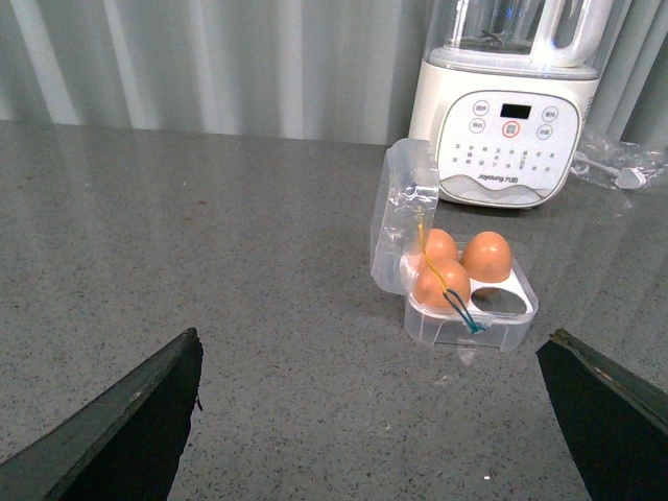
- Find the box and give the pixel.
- [491, 329]
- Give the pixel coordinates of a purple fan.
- I don't see the purple fan anywhere in the frame.
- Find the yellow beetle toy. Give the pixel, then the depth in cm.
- I'd need a view that shows the yellow beetle toy, and this one doesn't.
